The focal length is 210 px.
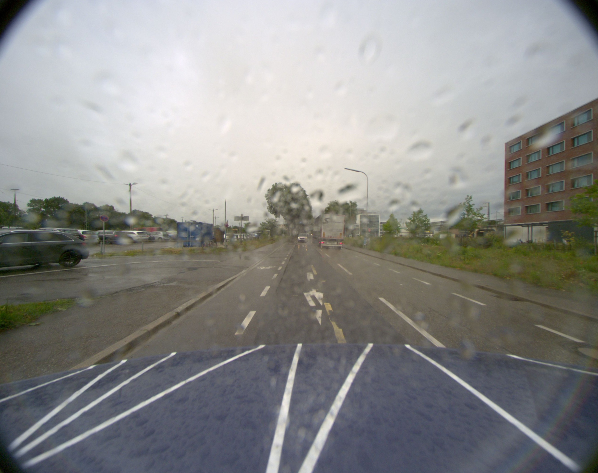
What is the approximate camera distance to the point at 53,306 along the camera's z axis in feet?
14.7

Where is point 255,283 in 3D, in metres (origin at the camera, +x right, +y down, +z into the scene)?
(-1.59, 1.57, 7.46)

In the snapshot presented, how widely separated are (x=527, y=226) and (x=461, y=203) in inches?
1136

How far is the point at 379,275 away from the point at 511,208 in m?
50.2

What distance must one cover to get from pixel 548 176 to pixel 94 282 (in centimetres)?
5559

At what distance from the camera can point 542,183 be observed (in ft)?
115

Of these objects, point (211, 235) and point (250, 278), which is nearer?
point (250, 278)

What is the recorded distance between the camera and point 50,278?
7080 mm

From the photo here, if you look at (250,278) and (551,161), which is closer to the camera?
(250,278)

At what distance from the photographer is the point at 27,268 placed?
288 inches

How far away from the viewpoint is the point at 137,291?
598 cm

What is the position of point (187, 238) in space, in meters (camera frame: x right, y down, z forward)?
(-10.11, 0.00, 18.78)

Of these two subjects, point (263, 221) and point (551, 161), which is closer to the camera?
point (551, 161)

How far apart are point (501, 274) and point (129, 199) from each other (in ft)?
130

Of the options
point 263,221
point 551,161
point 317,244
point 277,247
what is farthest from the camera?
point 263,221

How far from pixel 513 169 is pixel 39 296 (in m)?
60.4

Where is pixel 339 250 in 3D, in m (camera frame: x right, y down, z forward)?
(3.97, 1.22, 21.46)

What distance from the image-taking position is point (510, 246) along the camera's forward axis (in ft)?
57.1

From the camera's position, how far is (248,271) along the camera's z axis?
10079 millimetres

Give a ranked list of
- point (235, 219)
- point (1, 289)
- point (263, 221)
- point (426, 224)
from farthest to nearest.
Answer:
point (263, 221)
point (426, 224)
point (235, 219)
point (1, 289)

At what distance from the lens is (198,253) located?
16371mm

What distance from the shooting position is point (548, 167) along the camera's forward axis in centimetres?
3444

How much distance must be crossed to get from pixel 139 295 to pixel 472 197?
26714 millimetres
